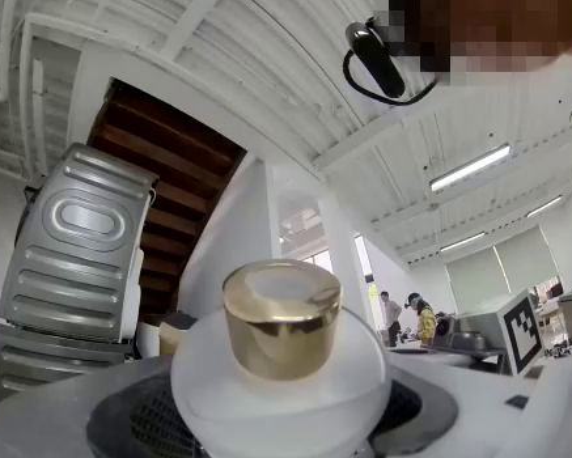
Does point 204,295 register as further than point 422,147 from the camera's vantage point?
No

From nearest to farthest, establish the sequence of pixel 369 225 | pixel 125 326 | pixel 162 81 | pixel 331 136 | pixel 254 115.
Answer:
1. pixel 125 326
2. pixel 162 81
3. pixel 254 115
4. pixel 331 136
5. pixel 369 225

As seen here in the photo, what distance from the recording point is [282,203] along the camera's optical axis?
7.946ft

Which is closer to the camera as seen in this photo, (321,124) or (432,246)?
(321,124)

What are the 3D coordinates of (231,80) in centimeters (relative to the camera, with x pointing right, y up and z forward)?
(-42.1, 119.7, 136.6)

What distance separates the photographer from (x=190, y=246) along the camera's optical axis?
79.78 inches

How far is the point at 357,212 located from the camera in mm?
3069

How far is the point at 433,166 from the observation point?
7.708 ft

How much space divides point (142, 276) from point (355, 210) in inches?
121.85

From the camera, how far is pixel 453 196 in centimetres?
249.4

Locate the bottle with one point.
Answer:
[276, 406]

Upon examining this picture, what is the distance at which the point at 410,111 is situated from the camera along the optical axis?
1.554 m

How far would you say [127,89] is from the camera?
115.2cm

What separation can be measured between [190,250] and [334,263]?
60.84 inches

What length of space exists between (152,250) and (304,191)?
5.956ft

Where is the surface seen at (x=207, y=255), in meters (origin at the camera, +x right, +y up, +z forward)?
(-0.839, -0.279, 1.996)

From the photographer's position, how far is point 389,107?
167.1cm

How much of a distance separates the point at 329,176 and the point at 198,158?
1463 millimetres
